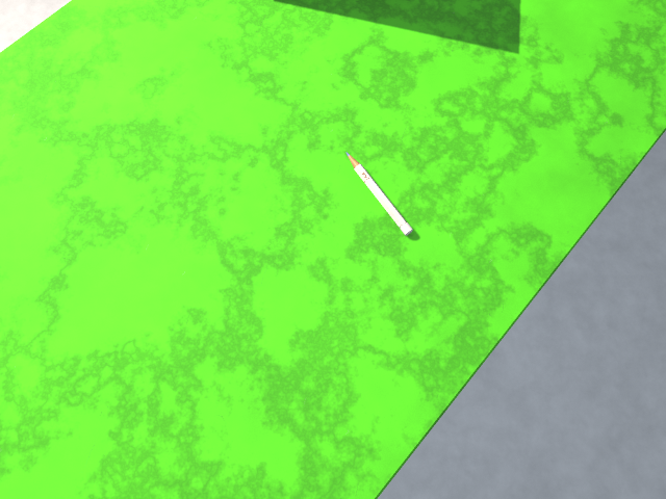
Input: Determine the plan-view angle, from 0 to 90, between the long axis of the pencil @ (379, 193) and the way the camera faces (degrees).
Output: 40
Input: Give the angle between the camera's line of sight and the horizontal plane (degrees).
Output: 75
